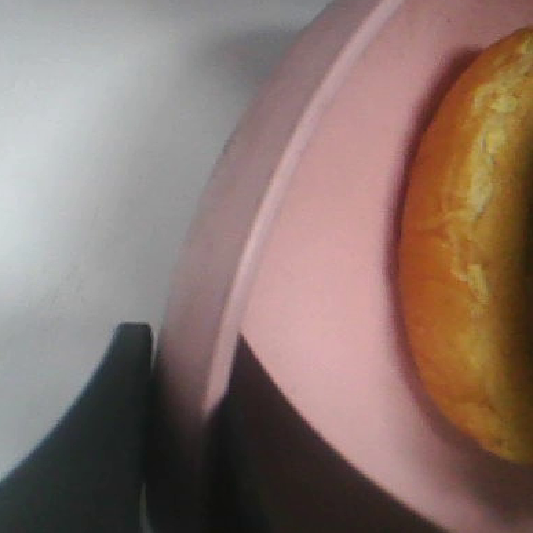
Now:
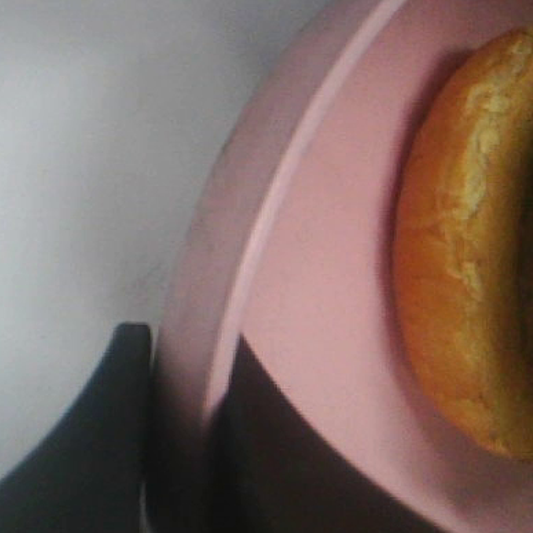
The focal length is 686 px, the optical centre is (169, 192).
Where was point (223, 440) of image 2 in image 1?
on the gripper
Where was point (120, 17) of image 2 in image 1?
out of view
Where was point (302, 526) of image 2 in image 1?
on the gripper
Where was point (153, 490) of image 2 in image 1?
on the gripper
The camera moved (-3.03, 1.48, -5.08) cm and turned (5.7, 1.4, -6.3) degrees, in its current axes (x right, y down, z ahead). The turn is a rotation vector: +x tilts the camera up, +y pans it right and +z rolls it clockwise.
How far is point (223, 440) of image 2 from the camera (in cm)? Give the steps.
Same point in image 1: it moves with the camera, so can't triangulate
Depth by eye ≈ 8.5 cm
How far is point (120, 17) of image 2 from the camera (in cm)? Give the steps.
Same point in image 1: out of view, so can't triangulate
Depth by eye ≈ 22.4 cm
